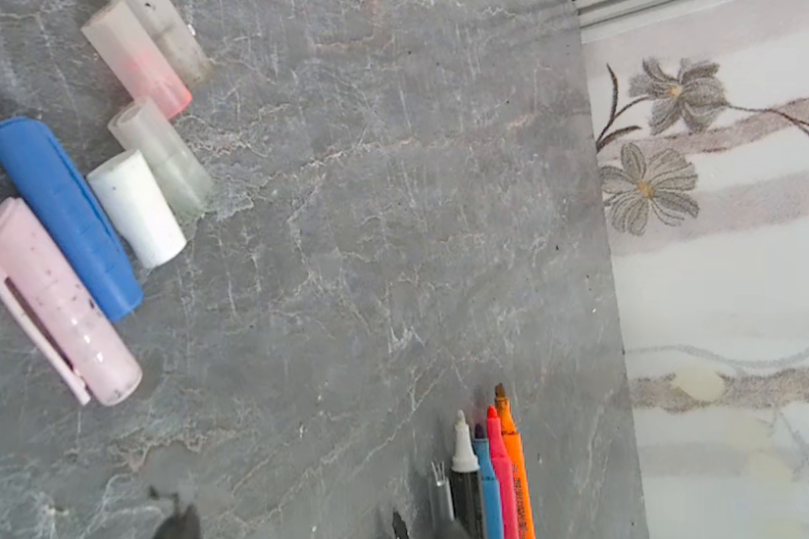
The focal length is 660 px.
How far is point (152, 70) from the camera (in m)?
0.200
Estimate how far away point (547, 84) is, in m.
0.588
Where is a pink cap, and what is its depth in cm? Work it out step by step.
Position in the image: (55, 311)
Edge pixels: (23, 328), (83, 286)
Size in pixels = sqrt((83 - 23)**2 + (328 - 286)**2) = 73 px
Actual size ~ 1.8 cm
Depth = focal length * actual size / size in pixels = 660 * 1.8 / 73 = 16.3 cm
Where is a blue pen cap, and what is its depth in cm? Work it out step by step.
Position in the image: (29, 151)
Edge pixels: (6, 120), (136, 306)
Size in pixels = sqrt((136 - 6)**2 + (306 - 120)**2) = 227 px
Actual size ~ 5.7 cm
Depth = focal length * actual size / size in pixels = 660 * 5.7 / 227 = 16.6 cm
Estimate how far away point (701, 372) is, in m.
0.702
